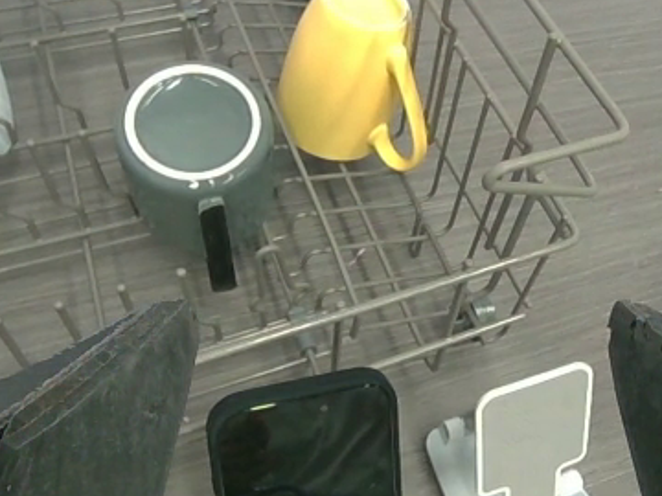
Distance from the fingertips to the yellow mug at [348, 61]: 30.9cm.
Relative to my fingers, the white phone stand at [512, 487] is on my right.
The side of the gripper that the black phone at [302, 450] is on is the left.
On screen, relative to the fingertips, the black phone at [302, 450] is lower.
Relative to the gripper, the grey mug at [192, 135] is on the left.
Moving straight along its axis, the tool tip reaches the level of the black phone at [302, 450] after 3.2cm.
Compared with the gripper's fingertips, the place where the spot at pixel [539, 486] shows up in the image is lower.
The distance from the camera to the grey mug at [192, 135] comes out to 38.6cm.
